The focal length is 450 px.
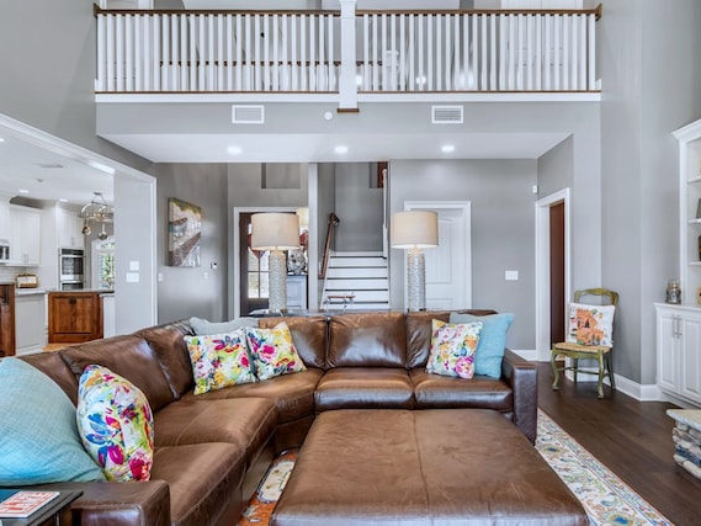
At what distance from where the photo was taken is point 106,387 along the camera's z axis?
5.18 ft

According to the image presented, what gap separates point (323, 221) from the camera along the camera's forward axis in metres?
7.49

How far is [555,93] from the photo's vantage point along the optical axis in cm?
470

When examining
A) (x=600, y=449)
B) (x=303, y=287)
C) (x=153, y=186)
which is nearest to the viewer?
(x=600, y=449)

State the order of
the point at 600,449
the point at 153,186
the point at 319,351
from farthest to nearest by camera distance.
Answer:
the point at 153,186
the point at 319,351
the point at 600,449

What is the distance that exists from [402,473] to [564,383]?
11.8 ft

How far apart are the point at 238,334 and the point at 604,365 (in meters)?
3.59

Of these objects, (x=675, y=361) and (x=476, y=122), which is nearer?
(x=675, y=361)

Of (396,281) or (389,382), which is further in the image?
(396,281)

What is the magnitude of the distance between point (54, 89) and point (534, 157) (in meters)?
5.27

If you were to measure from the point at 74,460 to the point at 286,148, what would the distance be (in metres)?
4.33

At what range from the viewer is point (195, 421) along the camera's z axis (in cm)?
222

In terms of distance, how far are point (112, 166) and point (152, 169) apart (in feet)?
2.81

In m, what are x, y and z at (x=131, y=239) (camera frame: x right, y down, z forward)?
(-2.69, -0.29, 5.48)

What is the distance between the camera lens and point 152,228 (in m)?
5.51

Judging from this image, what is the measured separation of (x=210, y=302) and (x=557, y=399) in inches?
220

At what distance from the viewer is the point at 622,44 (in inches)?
169

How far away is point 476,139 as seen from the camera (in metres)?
4.96

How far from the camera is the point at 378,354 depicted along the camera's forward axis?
3.50 m

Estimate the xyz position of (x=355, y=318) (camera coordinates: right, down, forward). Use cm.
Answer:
(4, 45, 364)

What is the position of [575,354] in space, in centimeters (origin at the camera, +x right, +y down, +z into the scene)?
(210, 85, 420)

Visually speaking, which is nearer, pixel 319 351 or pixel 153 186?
pixel 319 351

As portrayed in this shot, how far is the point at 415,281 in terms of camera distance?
427cm
